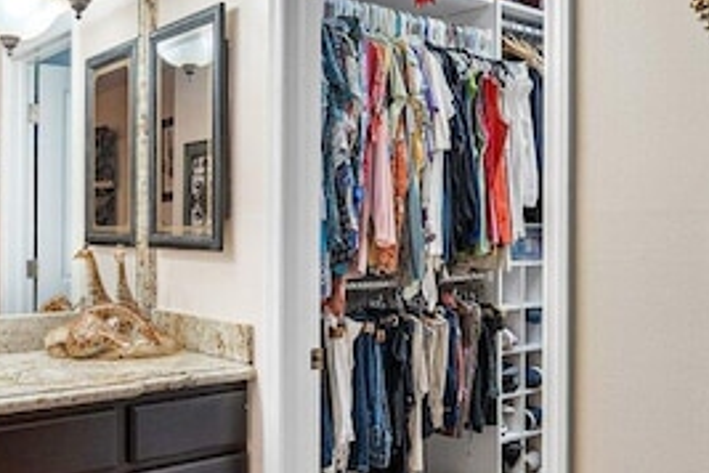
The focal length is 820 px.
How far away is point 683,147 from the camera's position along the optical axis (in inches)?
51.5

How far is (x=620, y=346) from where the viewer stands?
1.39m

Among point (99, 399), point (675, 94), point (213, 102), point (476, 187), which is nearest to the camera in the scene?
point (675, 94)

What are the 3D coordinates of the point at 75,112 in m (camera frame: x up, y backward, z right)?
(0.39, -2.57, -0.90)

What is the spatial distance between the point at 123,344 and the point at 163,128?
678 mm

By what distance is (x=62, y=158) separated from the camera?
255 cm

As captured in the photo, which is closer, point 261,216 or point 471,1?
point 261,216

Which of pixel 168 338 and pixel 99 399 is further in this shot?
pixel 168 338

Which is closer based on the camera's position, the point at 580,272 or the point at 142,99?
the point at 580,272

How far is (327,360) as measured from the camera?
8.88 ft

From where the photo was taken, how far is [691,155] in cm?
130

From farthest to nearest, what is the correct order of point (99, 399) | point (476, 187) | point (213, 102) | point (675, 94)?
1. point (476, 187)
2. point (213, 102)
3. point (99, 399)
4. point (675, 94)

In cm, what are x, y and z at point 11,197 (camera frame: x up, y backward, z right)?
(12, -240, -103)

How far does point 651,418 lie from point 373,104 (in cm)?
159

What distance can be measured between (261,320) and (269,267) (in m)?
0.16

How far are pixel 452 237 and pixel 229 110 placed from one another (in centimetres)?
107

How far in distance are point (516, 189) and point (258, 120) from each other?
1.32 metres

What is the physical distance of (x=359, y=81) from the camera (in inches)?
104

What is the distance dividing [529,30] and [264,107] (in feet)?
6.04

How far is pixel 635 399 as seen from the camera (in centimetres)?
137

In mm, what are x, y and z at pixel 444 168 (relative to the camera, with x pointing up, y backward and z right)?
(245, -2994, 318)

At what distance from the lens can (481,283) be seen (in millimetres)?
3416

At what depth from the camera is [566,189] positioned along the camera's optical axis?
1.45 m
